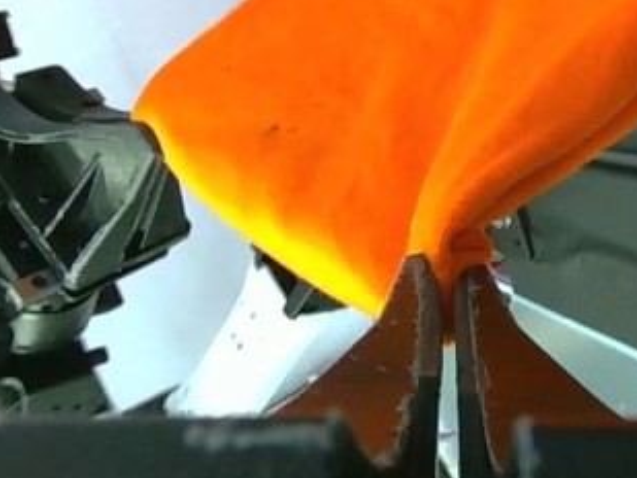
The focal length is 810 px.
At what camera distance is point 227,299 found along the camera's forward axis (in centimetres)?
90.5

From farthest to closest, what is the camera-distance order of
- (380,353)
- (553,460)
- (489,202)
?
(489,202), (380,353), (553,460)

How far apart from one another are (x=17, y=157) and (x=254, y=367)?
293mm

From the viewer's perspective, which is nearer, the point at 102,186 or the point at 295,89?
the point at 295,89

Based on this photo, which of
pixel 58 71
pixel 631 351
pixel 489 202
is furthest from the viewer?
pixel 631 351

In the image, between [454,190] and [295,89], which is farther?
[295,89]

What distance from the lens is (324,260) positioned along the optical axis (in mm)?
203

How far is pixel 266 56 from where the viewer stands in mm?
270

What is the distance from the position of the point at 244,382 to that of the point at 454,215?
492 mm

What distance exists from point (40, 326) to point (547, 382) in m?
0.383

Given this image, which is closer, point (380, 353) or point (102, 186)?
point (380, 353)

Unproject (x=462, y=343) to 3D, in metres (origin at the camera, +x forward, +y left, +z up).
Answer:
(0.103, -0.018, -0.013)

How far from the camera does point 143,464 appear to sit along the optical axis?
0.116 feet

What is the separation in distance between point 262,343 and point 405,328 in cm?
50.3

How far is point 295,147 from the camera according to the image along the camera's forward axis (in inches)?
9.30

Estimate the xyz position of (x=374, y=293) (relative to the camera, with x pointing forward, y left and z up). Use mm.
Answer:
(185, -13, -12)

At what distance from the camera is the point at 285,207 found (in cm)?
22.2

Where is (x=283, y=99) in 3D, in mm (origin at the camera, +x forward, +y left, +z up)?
(253, 10, 43)

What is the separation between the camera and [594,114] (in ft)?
0.552

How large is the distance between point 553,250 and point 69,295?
29.5 cm

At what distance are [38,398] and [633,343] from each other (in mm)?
335

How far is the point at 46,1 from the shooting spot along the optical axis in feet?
2.556

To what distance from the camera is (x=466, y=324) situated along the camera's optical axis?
108 millimetres
